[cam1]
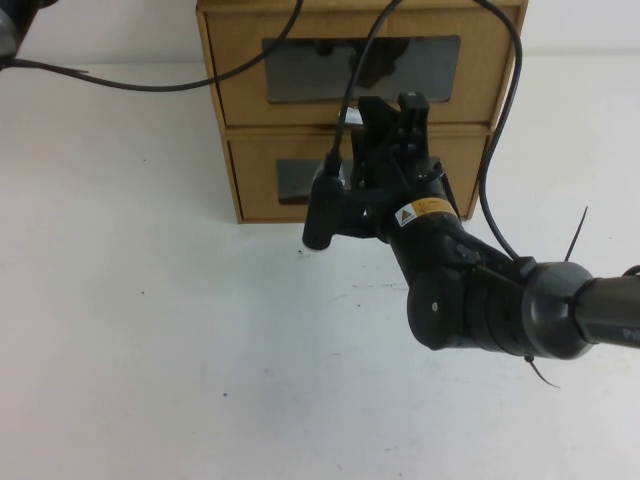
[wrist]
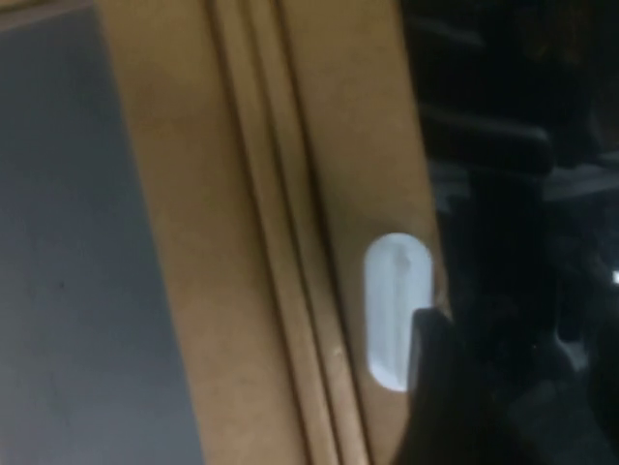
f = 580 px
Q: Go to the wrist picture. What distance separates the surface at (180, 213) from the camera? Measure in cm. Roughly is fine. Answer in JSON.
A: {"estimate_cm": 14}
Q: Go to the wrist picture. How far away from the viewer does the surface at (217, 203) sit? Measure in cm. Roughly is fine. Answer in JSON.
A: {"estimate_cm": 14}
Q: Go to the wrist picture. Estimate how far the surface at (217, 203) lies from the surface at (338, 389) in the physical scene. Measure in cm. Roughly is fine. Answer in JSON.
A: {"estimate_cm": 6}
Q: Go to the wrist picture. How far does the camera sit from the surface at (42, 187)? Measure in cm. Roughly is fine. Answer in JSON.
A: {"estimate_cm": 16}
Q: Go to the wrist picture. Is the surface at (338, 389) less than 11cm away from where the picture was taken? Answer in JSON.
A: {"estimate": false}
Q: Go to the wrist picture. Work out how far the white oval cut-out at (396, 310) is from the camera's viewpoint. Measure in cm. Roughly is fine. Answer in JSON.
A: {"estimate_cm": 15}
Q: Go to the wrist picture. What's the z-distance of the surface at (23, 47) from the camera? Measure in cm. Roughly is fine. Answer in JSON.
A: {"estimate_cm": 15}
